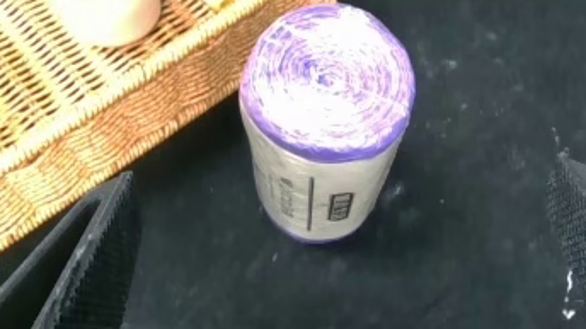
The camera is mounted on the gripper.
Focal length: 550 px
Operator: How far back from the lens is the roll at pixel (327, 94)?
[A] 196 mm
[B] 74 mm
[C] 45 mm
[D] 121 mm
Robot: [A] 196 mm
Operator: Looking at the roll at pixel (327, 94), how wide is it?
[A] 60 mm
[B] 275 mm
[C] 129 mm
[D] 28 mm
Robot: [A] 60 mm
